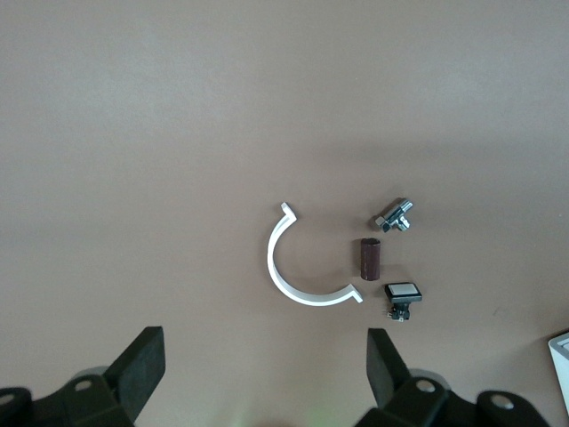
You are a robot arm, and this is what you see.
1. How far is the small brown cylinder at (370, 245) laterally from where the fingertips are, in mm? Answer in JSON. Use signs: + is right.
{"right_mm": 134}
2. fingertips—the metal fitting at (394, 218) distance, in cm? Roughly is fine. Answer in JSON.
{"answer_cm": 39}
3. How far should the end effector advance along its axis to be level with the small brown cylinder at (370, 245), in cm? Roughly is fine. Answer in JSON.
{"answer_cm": 35}
